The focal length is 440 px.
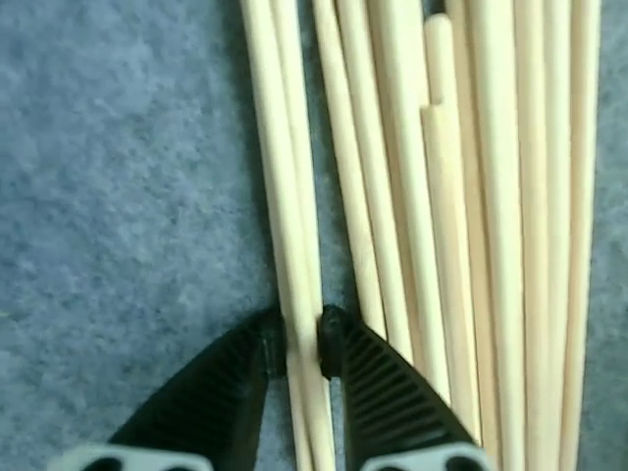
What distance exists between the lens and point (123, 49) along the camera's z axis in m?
0.10

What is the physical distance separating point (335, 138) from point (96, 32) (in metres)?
0.06

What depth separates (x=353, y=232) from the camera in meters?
0.13

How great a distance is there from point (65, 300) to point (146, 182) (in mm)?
39

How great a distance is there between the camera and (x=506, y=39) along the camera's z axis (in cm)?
11.6

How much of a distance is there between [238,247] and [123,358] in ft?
0.15

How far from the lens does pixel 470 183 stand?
0.436 feet

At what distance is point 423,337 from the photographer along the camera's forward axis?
0.482ft

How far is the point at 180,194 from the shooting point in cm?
11.7

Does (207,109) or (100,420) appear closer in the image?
(207,109)

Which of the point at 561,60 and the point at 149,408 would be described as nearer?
the point at 149,408

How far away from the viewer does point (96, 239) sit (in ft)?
0.38

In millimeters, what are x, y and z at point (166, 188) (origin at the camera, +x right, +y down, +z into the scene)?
(-41, -12, 115)

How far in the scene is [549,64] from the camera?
0.394 feet

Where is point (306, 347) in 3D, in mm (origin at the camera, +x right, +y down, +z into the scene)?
(-5, 32, 125)

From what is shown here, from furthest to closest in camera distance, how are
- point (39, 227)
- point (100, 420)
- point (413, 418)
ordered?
point (100, 420), point (39, 227), point (413, 418)

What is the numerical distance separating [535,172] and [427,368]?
71mm

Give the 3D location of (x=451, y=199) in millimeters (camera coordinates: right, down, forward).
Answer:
(37, -11, 131)

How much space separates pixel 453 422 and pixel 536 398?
0.09 meters

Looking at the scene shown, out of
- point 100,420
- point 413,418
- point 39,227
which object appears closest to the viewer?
point 413,418

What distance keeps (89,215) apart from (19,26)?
44 millimetres

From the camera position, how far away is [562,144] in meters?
0.13

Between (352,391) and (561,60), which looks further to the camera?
(561,60)
